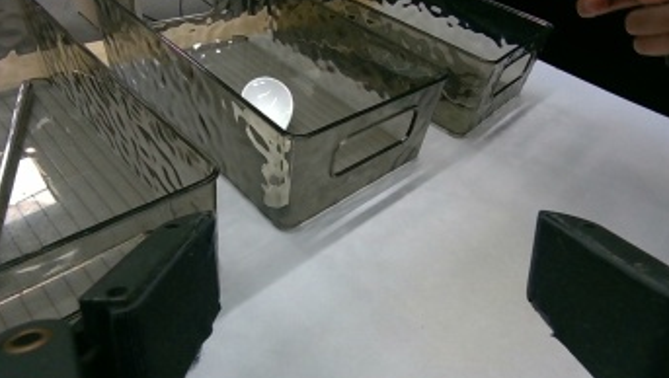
What's the camera's distance to the spot at pixel (192, 312) in inches?
=> The depth is 3.2 inches.
Depth-wise, which is further back, the spot at pixel (26, 219) or the spot at pixel (131, 53)?
=> The spot at pixel (131, 53) sits farther back.
From where the camera stands, is the spot at pixel (151, 115) or the spot at pixel (453, 162) closer?
=> The spot at pixel (151, 115) sits closer.
Is the distance from the camera to the spot at pixel (660, 312) smaller than the distance from the camera to the spot at pixel (2, 297)? (yes/no)
=> Yes.
Measure the spot at pixel (660, 312) to the spot at pixel (131, 53), straight line. Give it in inches.
=> Approximately 14.5 inches.
Work out how far the spot at pixel (192, 312) is from the spot at pixel (151, 115). Give it in inches.
=> Roughly 6.9 inches in a straight line.
